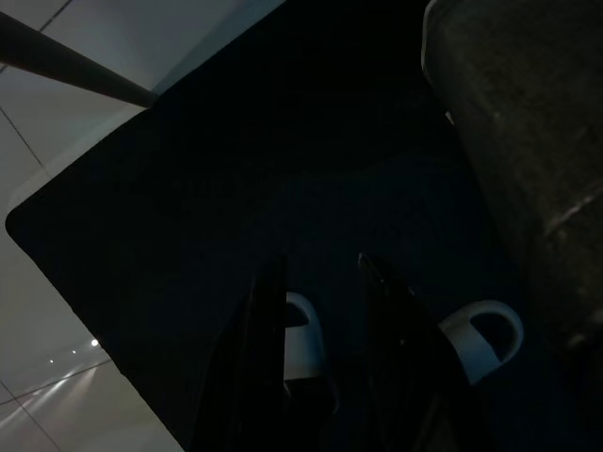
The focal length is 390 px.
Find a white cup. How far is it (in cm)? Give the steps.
Pixel: (476, 353)
Edge pixels: (469, 304), (502, 363)
Apparent size = √((502 − 469)² + (363 − 304)²) = 68 px
Physical size ≈ 8.3 cm
Depth = focal length × physical size ÷ apparent size = 390 × 8.3 ÷ 68 = 47.6 cm
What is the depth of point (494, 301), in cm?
46.5
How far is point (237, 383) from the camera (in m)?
0.06
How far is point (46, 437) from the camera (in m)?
0.75
